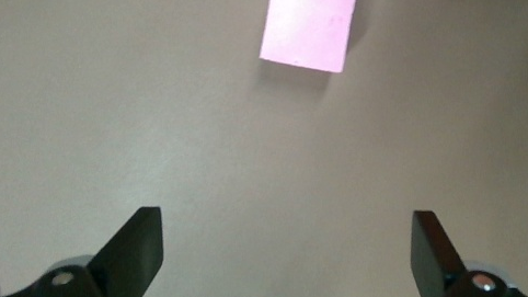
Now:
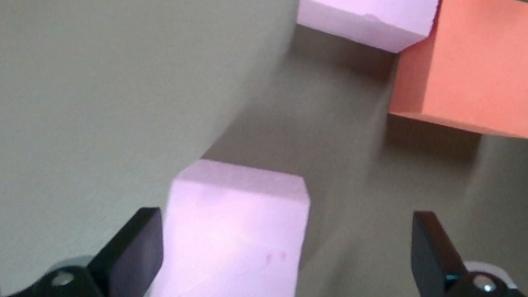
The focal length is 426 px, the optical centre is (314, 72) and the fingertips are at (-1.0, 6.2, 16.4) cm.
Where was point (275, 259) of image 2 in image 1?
[335, 21]
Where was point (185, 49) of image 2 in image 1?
out of view
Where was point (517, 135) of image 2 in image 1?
out of view
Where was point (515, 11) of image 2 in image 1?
out of view
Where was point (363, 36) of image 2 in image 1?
out of view
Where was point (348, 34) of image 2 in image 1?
out of view
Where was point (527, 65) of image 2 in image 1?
out of view
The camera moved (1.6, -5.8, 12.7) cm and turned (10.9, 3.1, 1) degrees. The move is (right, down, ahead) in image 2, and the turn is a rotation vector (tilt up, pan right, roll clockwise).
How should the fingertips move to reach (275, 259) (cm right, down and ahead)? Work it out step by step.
Match in image 1: (335, 21)
Lens distortion: small
With the camera's turn undone = (335, 21) rotated by (-10.9, -3.1, -1) degrees = (312, 102)
Shift in y = 102 - 259 = -157 px
Pixels from centre = 102 - 72 = 30 px
Depth = (focal length · move down - pixels from centre · move ahead) / shift = (426 · (-5.8) - 30 · 12.7) / (-157) = (-2470.8 - 381) / (-157) = -2851.8 / (-157) = 18.2 cm
Right of the camera = (x - centre x) · depth / focal length = (275 - 314) · 18.2 / 426 = -1.7 cm
Down from the camera = (y - centre y) · depth / focal length = (259 - 72) · 18.2 / 426 = 8.0 cm
From the fingertips = (right, down, depth) - fingertips = (-1.7, 8.0, 18.2) - (-1.0, 6.2, 16.4) = (-0.7, 1.8, 1.8) cm
Between the fingers? no
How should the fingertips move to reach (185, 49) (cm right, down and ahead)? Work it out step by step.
Match in image 1: out of view, so can't triangulate
Depth by eye ≈ 24.5 cm
Right of the camera = (x - centre x) · depth / focal length = (185 - 314) · 24.5 / 426 = -7.4 cm
Down from the camera = (y - centre y) · depth / focal length = (49 - 72) · 24.5 / 426 = -1.3 cm
From the fingertips = (right, down, depth) - fingertips = (-7.4, -1.3, 24.5) - (-1.0, 6.2, 16.4) = (-6.4, -7.5, 8.1) cm
Between the fingers? no
